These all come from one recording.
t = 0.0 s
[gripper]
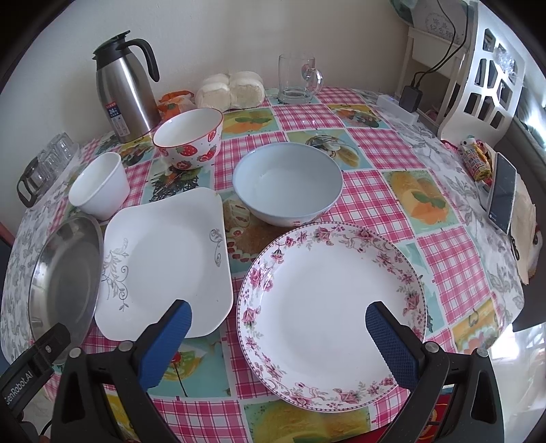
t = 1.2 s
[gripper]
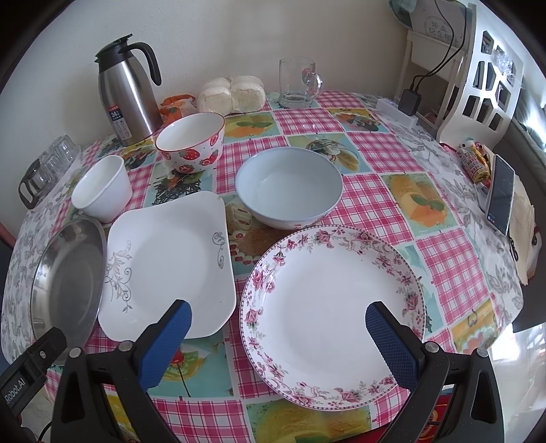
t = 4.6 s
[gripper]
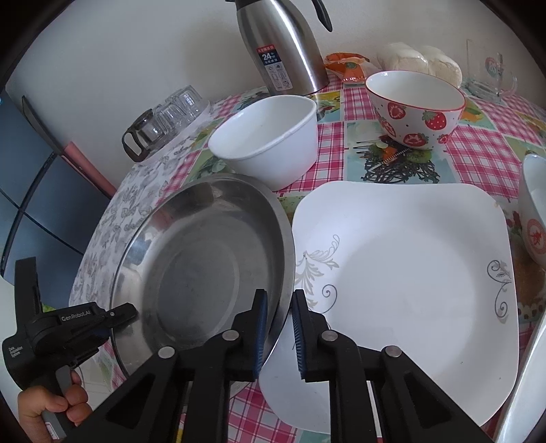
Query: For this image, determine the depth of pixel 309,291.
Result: It's 13.7 centimeters away.
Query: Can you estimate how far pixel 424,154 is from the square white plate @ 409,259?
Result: It comes to 13.1 centimeters.
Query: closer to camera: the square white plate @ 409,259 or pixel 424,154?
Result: The square white plate @ 409,259.
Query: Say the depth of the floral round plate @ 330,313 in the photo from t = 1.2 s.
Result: 19.3 centimeters from the camera.
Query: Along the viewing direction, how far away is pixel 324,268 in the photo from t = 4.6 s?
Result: I'd say 14.3 centimeters.
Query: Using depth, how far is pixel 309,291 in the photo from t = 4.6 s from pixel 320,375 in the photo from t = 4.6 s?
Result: It's about 7.4 centimeters.
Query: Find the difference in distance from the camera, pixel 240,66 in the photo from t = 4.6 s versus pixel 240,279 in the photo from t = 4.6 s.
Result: Pixel 240,66 in the photo from t = 4.6 s is farther by 23.3 centimeters.
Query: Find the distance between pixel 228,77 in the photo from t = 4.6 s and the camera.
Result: Somewhere near 44.5 centimeters.
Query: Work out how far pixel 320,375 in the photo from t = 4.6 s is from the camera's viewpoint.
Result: The camera is 6.4 centimeters from pixel 320,375 in the photo from t = 4.6 s.
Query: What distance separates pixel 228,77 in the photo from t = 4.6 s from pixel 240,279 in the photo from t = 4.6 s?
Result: The distance is about 56.7 centimeters.
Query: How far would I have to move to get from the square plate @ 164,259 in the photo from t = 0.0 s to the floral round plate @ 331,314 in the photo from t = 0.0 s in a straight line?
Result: The distance is about 19.0 centimeters.
